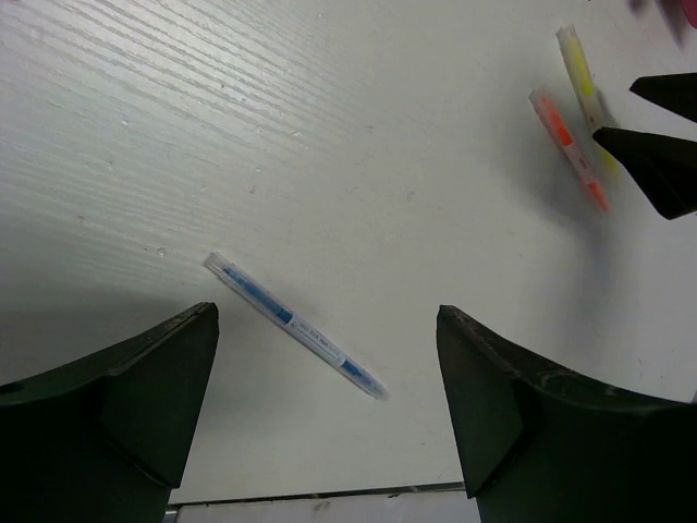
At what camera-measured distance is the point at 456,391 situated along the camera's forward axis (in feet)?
0.403

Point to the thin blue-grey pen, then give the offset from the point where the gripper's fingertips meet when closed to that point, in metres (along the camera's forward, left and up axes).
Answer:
(294, 325), offset (0.088, 0.020, -0.016)

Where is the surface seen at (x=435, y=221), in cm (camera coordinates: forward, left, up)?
(27.2, -6.0, 2.8)

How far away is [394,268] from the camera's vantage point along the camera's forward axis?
0.871ft

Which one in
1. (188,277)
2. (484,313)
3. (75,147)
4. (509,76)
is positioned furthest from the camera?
(484,313)

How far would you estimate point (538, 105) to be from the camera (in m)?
0.295

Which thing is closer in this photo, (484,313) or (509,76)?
(509,76)

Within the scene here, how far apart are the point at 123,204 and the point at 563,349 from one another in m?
0.384

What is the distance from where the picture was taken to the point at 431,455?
13.21 inches

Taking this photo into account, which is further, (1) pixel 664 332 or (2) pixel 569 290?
(1) pixel 664 332

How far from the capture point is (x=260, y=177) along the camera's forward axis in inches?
8.14

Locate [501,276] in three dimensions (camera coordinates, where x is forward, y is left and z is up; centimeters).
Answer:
(32.1, -12.1, -0.8)

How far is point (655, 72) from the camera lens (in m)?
0.359

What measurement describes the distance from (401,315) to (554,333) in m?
0.186

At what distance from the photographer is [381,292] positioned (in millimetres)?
265

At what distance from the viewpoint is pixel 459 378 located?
12.0 cm

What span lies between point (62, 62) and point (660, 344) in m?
0.629

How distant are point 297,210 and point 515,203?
0.173m
